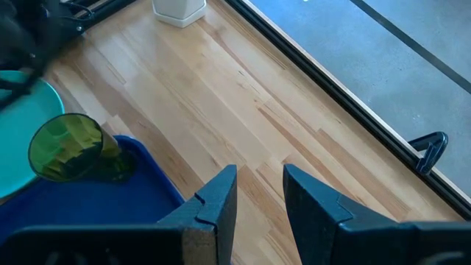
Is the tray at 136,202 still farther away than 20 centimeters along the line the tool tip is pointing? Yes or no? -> yes
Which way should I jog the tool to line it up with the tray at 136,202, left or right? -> Looks like left.
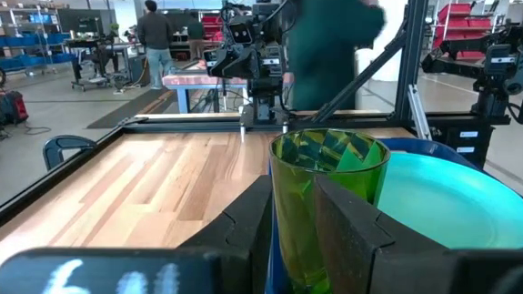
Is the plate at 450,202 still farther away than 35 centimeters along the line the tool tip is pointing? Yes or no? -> no
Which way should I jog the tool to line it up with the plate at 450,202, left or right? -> Looks like right.
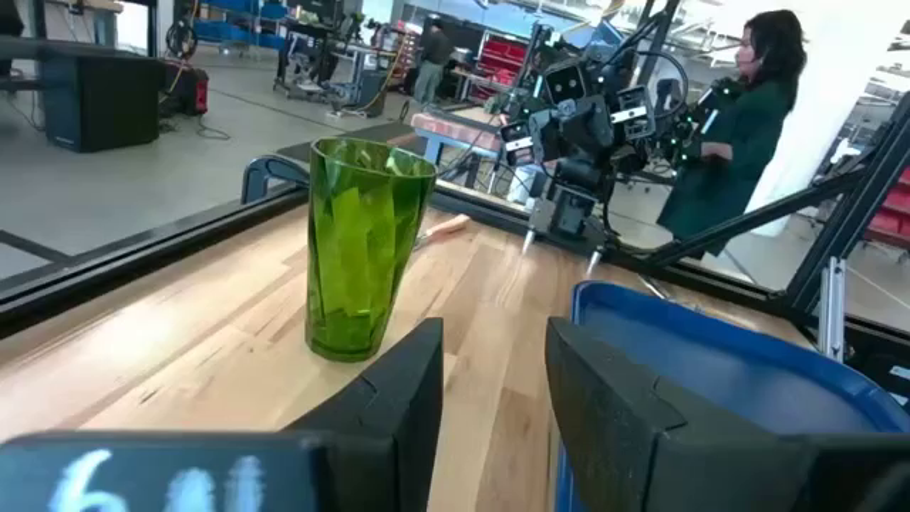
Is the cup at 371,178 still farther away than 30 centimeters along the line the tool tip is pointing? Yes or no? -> no
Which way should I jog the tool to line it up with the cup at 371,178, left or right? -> Looks like left.
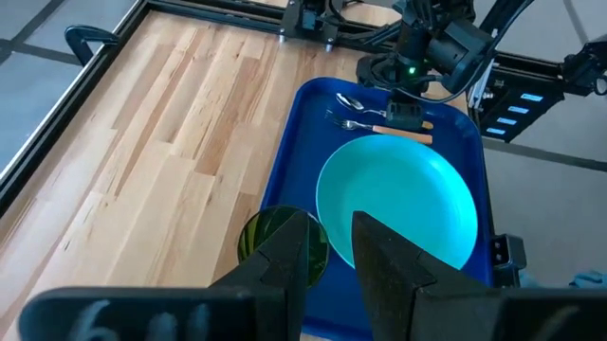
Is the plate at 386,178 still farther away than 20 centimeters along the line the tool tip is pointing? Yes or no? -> yes
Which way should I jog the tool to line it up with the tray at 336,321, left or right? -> Looks like right.
